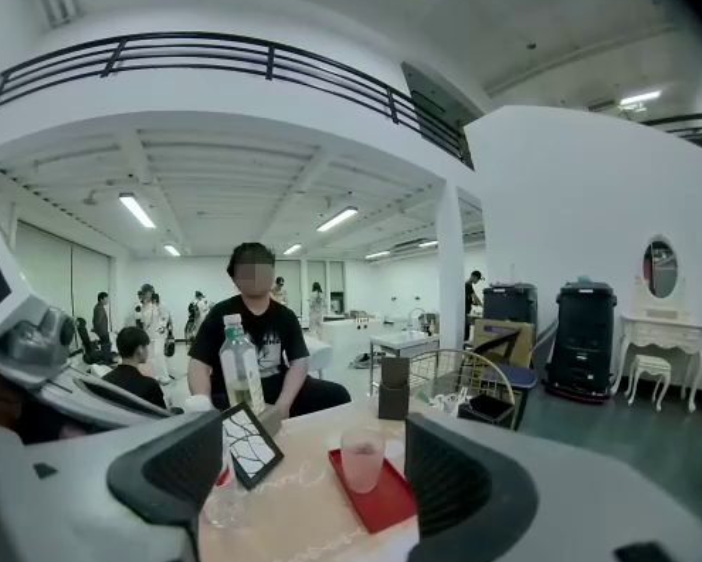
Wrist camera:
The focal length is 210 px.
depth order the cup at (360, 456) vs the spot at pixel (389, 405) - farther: the spot at pixel (389, 405)
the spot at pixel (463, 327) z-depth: 2.53 m
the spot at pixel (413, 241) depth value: 5.34 m
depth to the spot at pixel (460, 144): 3.36 m
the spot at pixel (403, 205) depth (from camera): 3.63 m
